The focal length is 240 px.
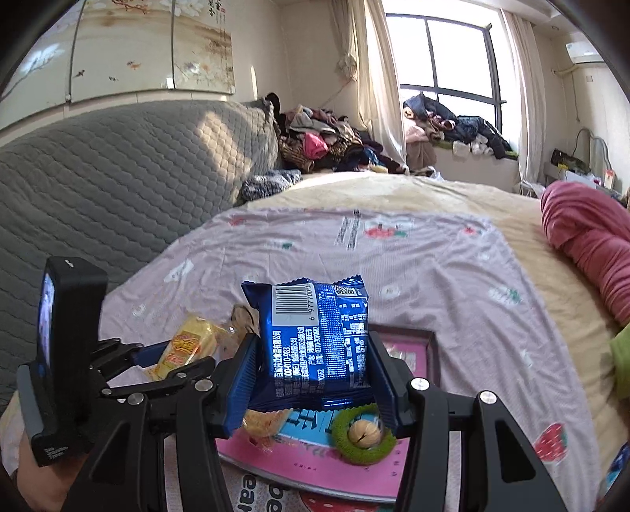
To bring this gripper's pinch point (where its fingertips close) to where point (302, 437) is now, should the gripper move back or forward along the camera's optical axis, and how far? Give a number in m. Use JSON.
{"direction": "forward", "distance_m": 0.097}

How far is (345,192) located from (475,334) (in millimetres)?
883

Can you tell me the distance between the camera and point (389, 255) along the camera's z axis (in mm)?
506

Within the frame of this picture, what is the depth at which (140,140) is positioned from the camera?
23.07 inches

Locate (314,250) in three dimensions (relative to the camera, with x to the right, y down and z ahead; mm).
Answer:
(4, -57, 559)

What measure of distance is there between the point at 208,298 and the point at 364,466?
1.323 feet

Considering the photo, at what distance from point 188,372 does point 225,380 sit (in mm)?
115

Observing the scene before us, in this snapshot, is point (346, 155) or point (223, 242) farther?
point (346, 155)

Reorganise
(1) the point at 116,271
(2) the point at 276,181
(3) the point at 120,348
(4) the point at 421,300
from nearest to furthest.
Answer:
(3) the point at 120,348, (4) the point at 421,300, (1) the point at 116,271, (2) the point at 276,181

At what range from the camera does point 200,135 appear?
2.840 feet

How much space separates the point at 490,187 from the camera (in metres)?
1.097

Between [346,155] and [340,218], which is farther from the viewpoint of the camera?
[346,155]

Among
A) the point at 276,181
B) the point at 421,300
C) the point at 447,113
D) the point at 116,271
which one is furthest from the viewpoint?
the point at 447,113

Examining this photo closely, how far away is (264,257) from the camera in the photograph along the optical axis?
552 millimetres

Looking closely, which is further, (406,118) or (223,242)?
(406,118)

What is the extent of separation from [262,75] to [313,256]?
6.821 feet

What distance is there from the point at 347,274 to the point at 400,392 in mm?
399

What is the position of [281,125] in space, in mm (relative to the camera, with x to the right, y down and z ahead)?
(-246, -1171, 1612)

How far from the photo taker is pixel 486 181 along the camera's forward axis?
1989 mm

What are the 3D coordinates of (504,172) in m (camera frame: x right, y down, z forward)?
(2.094, -1.127, 1.837)

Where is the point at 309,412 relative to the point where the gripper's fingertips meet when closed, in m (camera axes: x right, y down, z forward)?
(-0.005, 0.125, 0.124)

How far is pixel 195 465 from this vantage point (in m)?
0.040

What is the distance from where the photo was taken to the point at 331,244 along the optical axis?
1.893 feet

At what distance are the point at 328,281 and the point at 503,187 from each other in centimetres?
273.3

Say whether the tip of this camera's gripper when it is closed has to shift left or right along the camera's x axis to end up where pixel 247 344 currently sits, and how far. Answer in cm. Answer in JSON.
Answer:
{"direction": "left", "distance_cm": 3.0}

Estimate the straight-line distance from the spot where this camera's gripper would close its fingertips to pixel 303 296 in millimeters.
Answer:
30

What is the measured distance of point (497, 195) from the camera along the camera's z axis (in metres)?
0.957
